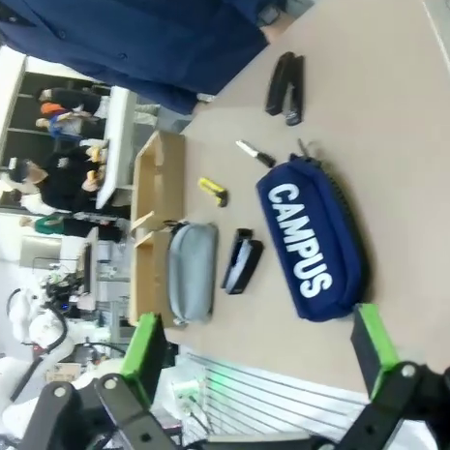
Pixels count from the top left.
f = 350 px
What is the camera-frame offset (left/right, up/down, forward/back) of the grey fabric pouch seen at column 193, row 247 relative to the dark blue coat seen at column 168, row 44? right: 5.2 cm, down: 41.9 cm and forward: 5.8 cm
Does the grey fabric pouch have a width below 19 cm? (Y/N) Y
